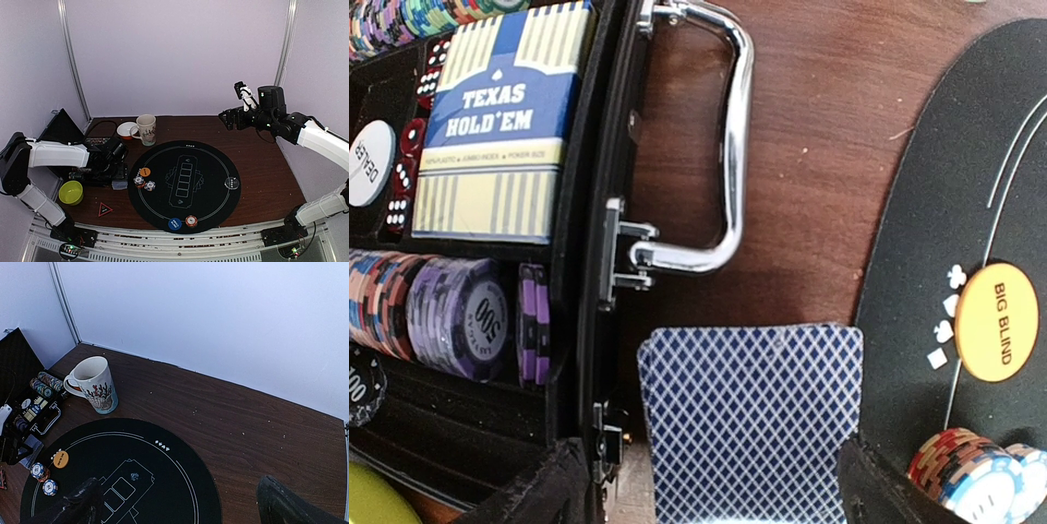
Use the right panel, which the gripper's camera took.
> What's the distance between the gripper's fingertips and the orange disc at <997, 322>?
It's 122mm.
